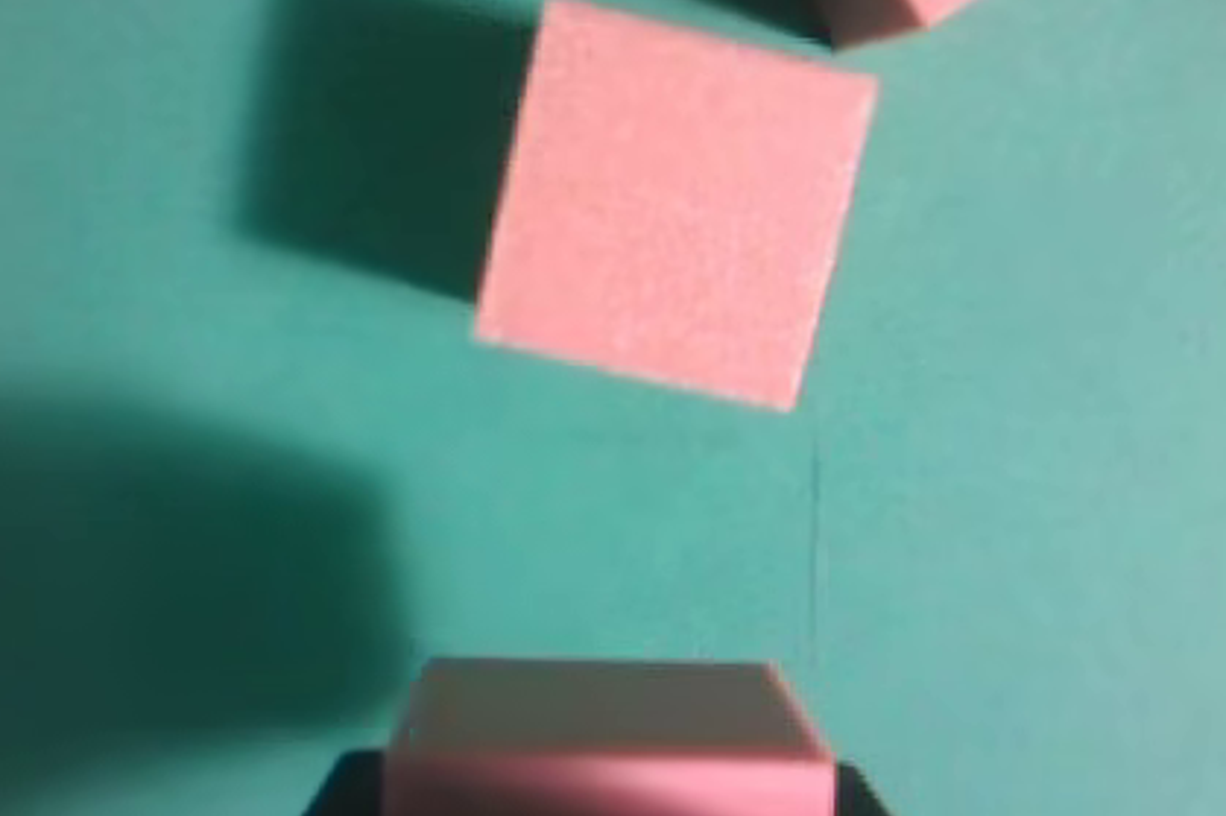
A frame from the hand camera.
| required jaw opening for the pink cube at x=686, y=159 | 3 cm |
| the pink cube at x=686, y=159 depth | 13 cm |
